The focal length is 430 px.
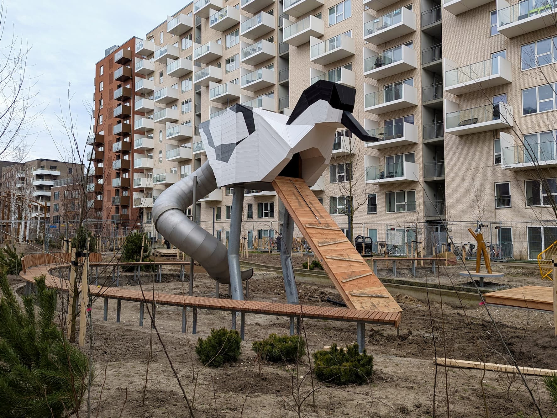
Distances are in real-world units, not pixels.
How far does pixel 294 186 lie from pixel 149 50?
2079 inches

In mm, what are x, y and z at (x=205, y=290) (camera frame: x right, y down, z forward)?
(-2441, 2733, 14261)

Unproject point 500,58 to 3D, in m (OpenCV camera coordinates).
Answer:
(12.00, -8.17, 23.40)

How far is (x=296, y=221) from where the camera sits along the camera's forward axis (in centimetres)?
900

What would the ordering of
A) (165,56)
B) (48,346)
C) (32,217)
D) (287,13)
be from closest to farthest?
1. (48,346)
2. (287,13)
3. (32,217)
4. (165,56)

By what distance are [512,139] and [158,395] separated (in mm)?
23931

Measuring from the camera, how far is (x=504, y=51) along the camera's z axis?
24.6 meters

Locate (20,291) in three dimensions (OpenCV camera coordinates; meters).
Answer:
(-7.33, 2.34, 11.95)

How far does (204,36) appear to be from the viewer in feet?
158

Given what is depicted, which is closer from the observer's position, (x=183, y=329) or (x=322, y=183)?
(x=183, y=329)

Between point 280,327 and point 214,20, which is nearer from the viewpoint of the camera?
point 280,327

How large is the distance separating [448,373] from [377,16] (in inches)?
1196

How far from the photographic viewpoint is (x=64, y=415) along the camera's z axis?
302 centimetres

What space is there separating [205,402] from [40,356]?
2.00 meters

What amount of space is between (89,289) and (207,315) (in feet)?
17.5

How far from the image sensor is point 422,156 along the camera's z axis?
28.6m

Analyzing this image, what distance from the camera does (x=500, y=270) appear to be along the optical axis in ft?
56.5

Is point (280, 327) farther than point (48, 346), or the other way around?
point (280, 327)

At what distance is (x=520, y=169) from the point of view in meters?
23.2

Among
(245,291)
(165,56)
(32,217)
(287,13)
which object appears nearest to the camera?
(245,291)

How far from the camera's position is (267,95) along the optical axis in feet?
130

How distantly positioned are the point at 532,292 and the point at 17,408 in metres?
9.90

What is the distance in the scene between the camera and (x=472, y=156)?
25.8 m
